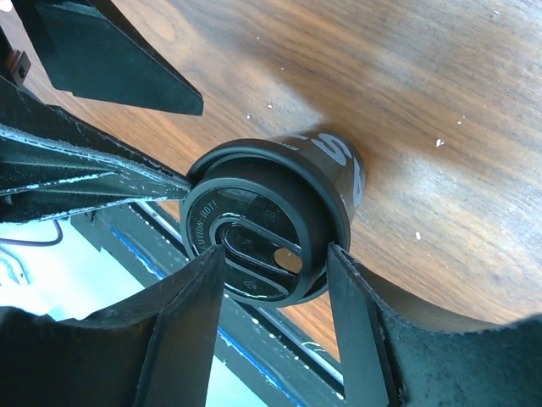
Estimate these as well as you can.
> Does the spot at pixel (378,103) fall at a range of less than 13 inches from the camera? Write 1 for yes and 0 for no.
1
> Pick the nearer of the spot at pixel (255,375) and the spot at pixel (504,34).
the spot at pixel (504,34)
> Give the 3D distance separating the spot at pixel (153,142) and the spot at pixel (378,103). No need to be exact.
approximately 9 inches
> Depth estimate for the spot at pixel (241,366), please. No need to be exact.
approximately 16 inches
> Of the spot at pixel (485,242) and the spot at pixel (153,142), which lies nearer to the camera?
the spot at pixel (485,242)
> Q: distance between the spot at pixel (504,34) and the spot at pixel (331,128)? No need to be exact.
approximately 4 inches
